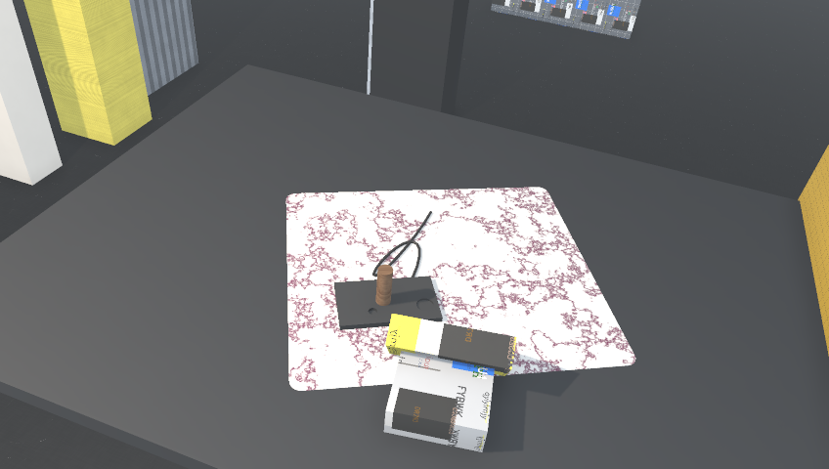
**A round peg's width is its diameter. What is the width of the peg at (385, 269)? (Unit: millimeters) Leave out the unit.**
20

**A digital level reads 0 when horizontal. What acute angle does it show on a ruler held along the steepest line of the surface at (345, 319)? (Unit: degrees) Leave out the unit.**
0

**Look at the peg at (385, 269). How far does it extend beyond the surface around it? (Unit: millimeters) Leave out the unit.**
57

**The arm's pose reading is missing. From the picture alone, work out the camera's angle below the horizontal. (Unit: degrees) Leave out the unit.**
39

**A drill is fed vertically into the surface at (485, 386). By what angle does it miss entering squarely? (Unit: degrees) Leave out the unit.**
0

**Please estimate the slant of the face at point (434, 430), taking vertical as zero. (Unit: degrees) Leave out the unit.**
0

